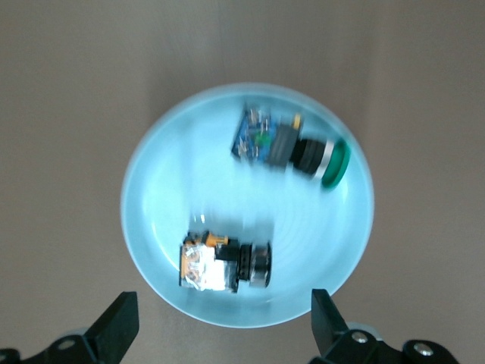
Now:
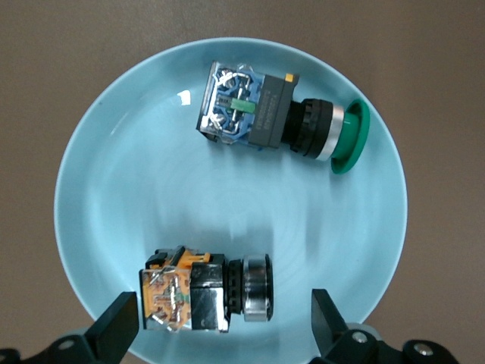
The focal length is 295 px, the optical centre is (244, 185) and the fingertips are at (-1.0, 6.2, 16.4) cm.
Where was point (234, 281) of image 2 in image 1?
[244, 258]
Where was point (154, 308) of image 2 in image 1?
[188, 272]
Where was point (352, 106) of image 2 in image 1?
[340, 143]
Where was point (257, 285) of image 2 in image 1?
[260, 262]
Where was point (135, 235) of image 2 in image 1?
[173, 219]
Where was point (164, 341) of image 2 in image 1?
[190, 297]
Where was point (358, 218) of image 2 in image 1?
[337, 222]
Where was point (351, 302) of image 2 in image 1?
[326, 278]
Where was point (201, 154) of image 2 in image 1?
[228, 166]
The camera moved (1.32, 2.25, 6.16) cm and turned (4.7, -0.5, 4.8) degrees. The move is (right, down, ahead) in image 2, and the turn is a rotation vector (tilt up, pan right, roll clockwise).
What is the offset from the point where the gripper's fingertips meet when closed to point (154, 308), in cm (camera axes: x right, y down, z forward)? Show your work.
In image 1: (188, 272)
Lens distortion: small
With the camera's turn undone = (188, 272) rotated by (-4.7, 0.5, -4.8) degrees = (198, 303)
Shift in x = 198 - 154 = 44 px
Pixels from centre = 198 - 244 = -46 px
Depth = (focal length * move right - pixels from centre * move ahead) / shift = (295 * 1.32 - (-46) * 6.16) / 44 = (389.4 - (-283.36)) / 44 = 672.76 / 44 = 15.3 cm
Right of the camera = (x - centre x) * depth / focal length = (154 - 244) * 15.3 / 295 = -4.7 cm
Down from the camera = (y - centre y) * depth / focal length = (308 - 185) * 15.3 / 295 = 6.4 cm
Offset = (right, down, depth) - fingertips = (-4.7, 6.4, 15.3) - (-1.0, 6.2, 16.4) = (-3.7, 0.2, -1.1) cm
Between the fingers? maybe
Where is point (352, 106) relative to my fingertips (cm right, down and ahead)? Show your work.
In image 1: (340, 143)
Lens distortion: small
With the camera's turn undone = (340, 143) rotated by (-4.7, 0.5, -4.8) degrees = (339, 159)
Shift in y = 159 - 106 = 53 px
Pixels from centre = 159 - 185 = -26 px
Depth = (focal length * move down - pixels from centre * move ahead) / shift = (295 * 2.25 - (-26) * 6.16) / 53 = (663.75 - (-160.16)) / 53 = 823.91 / 53 = 15.5 cm
Right of the camera = (x - centre x) * depth / focal length = (352 - 244) * 15.5 / 295 = 5.7 cm
Down from the camera = (y - centre y) * depth / focal length = (106 - 185) * 15.5 / 295 = -4.2 cm
Offset = (right, down, depth) - fingertips = (5.7, -4.2, 15.5) - (-1.0, 6.2, 16.4) = (6.7, -10.4, -0.9) cm
Between the fingers? no
